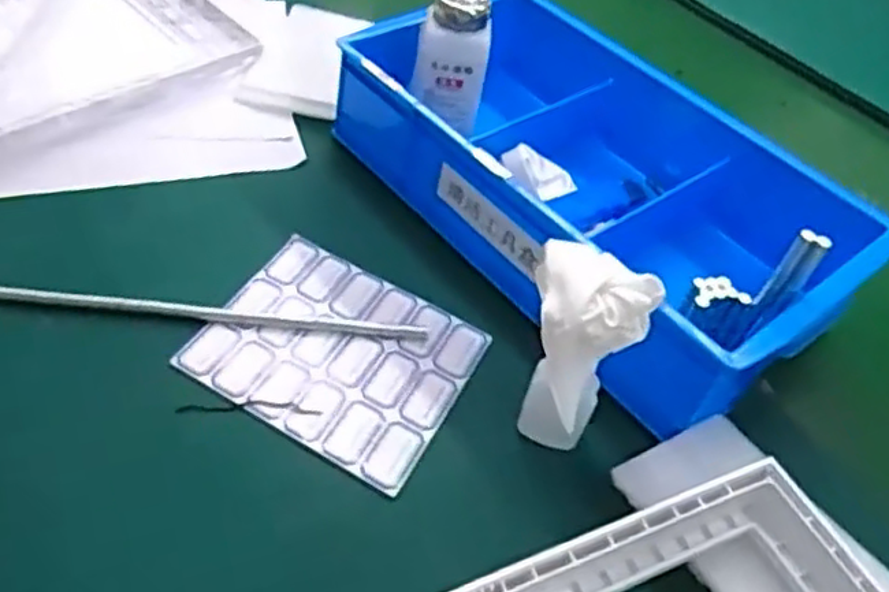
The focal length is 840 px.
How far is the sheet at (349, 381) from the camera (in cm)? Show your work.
Edges: (236, 292), (446, 419)
Physical size ≈ 14.9 cm
Size in pixels = √((446 − 236)² + (419 − 292)²) = 245 px
Depth = focal length × physical size ÷ size in pixels = 840 × 14.9 ÷ 245 = 51.1 cm
